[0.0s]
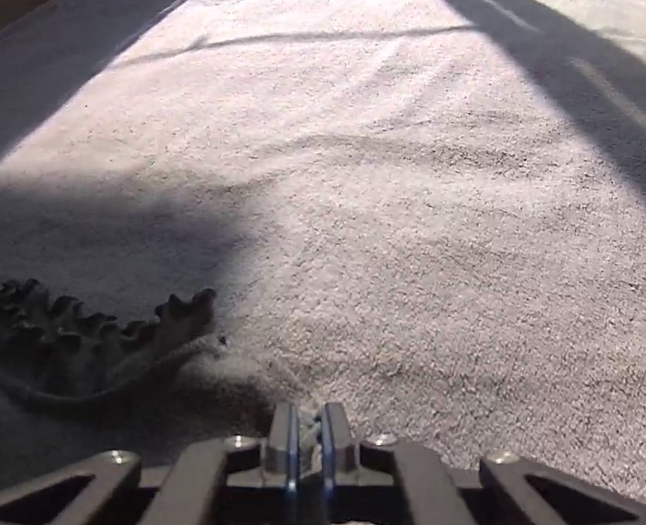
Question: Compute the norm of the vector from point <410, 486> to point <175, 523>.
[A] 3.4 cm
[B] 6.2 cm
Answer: A

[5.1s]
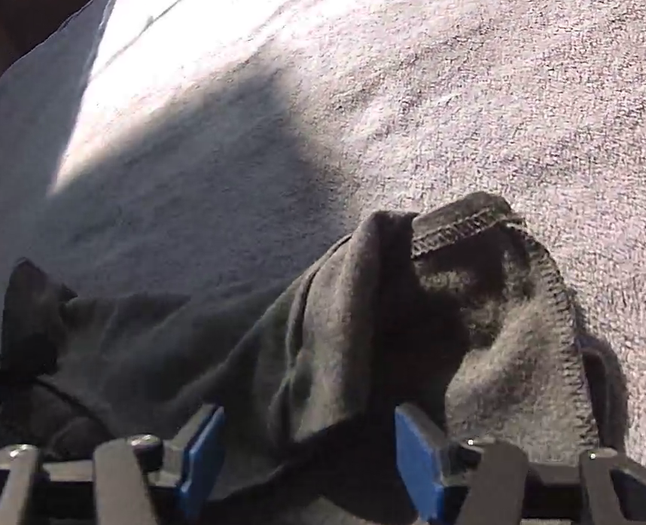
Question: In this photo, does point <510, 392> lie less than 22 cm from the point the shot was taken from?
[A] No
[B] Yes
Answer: B

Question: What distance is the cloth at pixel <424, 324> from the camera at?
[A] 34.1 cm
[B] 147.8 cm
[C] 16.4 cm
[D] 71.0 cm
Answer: C

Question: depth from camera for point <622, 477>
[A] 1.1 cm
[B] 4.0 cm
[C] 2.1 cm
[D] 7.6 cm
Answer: D

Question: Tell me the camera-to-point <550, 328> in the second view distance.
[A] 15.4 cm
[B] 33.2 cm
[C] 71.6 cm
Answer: A

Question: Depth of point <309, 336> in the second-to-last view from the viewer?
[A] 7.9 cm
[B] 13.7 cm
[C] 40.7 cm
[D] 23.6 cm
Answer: D

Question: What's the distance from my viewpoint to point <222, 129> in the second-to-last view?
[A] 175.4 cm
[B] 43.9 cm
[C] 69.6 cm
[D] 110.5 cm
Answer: B

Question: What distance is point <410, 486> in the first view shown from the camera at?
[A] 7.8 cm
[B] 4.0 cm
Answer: A

